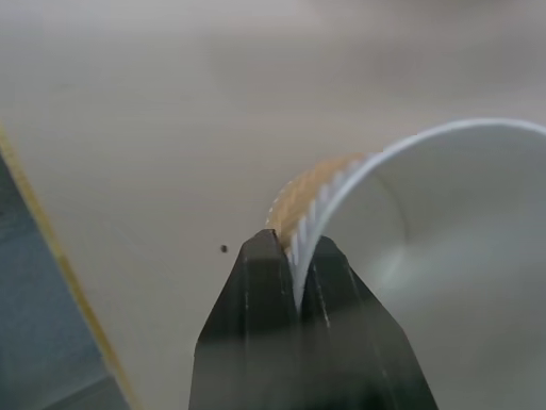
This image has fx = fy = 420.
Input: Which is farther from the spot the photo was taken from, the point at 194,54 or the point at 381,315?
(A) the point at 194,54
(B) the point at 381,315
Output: A
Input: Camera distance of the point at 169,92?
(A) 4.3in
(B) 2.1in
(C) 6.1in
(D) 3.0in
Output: C
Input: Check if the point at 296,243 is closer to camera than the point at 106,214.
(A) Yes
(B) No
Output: A
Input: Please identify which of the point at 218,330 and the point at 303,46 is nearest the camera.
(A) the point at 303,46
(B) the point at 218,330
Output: B
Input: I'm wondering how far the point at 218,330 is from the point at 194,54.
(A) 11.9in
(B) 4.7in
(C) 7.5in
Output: B
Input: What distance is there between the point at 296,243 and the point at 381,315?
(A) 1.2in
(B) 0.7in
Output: B
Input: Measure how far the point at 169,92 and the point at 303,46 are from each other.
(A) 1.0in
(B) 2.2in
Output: B
